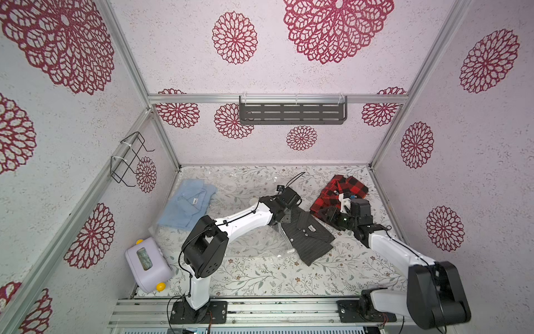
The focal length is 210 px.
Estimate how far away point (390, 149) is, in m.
1.134
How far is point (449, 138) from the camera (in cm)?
76.6
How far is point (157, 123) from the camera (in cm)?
102.3
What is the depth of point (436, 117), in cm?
82.2
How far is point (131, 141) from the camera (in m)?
0.816
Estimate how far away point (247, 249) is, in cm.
91.4
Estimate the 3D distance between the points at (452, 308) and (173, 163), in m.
1.286
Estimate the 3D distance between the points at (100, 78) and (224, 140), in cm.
57.0
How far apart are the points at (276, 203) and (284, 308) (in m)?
0.418
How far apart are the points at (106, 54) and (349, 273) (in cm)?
122.1
